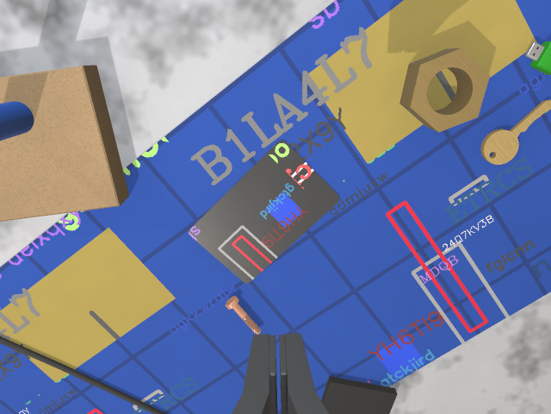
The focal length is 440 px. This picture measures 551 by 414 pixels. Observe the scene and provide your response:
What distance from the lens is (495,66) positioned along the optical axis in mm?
252

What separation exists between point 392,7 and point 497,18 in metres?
0.06

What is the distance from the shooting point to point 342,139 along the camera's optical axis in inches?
10.38

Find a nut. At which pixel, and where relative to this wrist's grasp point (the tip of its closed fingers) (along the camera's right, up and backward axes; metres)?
[464, 95], offset (0.105, 0.111, -0.107)

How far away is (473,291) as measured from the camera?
0.982ft

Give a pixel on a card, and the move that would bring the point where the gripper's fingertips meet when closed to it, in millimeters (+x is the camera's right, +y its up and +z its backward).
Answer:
(264, 212), offset (-8, 45, -139)

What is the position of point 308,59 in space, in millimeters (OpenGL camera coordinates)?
(19, 83, -249)

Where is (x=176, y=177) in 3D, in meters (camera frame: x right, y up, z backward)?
(-0.061, 0.018, -0.270)

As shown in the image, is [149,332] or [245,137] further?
[149,332]

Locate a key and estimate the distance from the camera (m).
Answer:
(509, 139), 0.262 m

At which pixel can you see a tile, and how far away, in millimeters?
(357, 397), 320 millimeters

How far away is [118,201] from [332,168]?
129 mm

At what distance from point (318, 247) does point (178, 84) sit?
0.436 feet

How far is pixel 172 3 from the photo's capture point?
0.784 ft

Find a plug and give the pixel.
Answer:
[541, 57]

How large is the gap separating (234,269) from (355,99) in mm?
132

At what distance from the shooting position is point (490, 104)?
259 mm

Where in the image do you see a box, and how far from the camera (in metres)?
(59, 147), 0.241 metres

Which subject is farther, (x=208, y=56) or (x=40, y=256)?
(x=40, y=256)

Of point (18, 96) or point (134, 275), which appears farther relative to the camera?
point (134, 275)

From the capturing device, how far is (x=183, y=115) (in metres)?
0.26

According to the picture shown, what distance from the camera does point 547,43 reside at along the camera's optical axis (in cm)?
24.3

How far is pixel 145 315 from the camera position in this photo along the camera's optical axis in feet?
0.99
